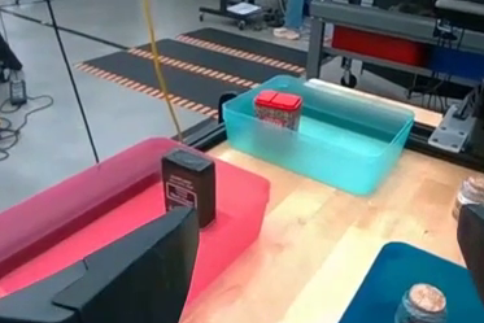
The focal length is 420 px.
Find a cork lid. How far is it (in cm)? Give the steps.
Location: (426, 295)
Edge pixels: (410, 299), (445, 299)
Size in the image = 445 - 410 = 35 px
Real size ≈ 3.0 cm
Depth = focal length × real size / size in the image = 420 × 3.0 / 35 = 36.0 cm
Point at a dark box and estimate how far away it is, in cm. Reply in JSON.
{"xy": [190, 177], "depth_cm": 46.2}
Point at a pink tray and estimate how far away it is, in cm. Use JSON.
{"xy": [13, 249], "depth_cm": 41.2}
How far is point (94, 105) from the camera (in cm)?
271.7
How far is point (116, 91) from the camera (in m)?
2.939
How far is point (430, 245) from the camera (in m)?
0.498
